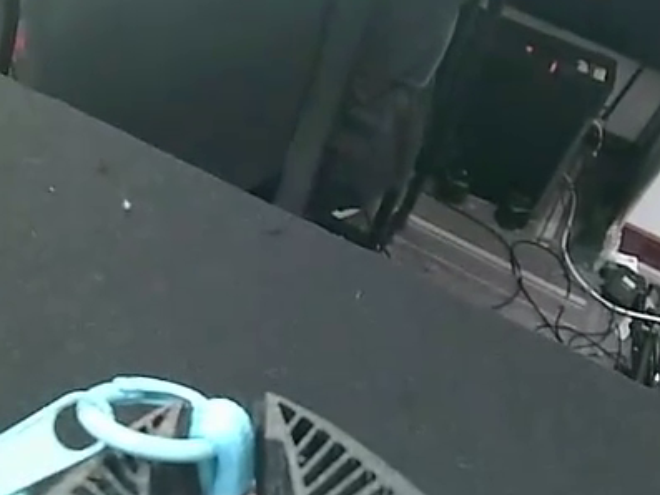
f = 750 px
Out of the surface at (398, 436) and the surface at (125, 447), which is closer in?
surface at (125, 447)
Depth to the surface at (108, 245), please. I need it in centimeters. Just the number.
36.8
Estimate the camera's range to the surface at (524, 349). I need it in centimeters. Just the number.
39.3
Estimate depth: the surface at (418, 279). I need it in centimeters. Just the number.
40.8
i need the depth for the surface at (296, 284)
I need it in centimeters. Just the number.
38.2
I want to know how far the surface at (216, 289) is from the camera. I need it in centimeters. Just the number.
36.7
